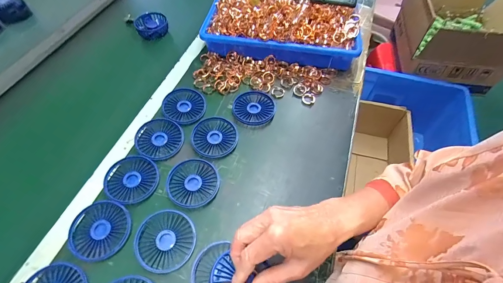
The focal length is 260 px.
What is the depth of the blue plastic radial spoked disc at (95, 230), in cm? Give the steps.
Edge pixels: (68, 230), (130, 230)
Real size ≈ 9.6 cm
Size in pixels = 130 - 68 = 62 px
Depth = focal length × real size / size in pixels = 260 × 9.6 / 62 = 40.3 cm
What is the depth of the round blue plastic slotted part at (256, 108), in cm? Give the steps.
Edge pixels: (231, 108), (276, 108)
Real size ≈ 9.2 cm
Size in pixels = 276 - 231 = 45 px
Depth = focal length × real size / size in pixels = 260 × 9.2 / 45 = 53.2 cm
